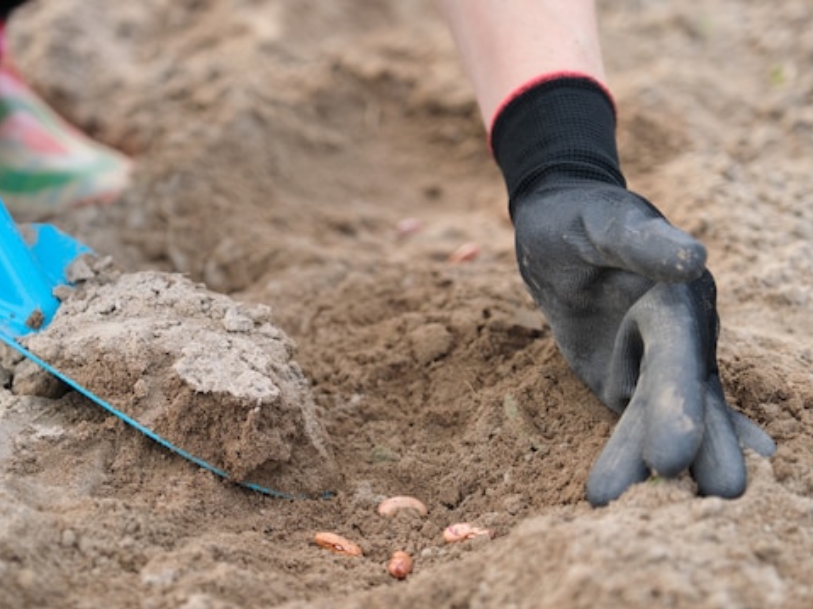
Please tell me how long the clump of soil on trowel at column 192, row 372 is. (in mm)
135mm.
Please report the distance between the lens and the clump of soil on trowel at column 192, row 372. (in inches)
24.7in.
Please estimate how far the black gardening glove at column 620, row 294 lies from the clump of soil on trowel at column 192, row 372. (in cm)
17.3cm.
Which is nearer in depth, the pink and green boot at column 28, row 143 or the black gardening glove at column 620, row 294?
The black gardening glove.
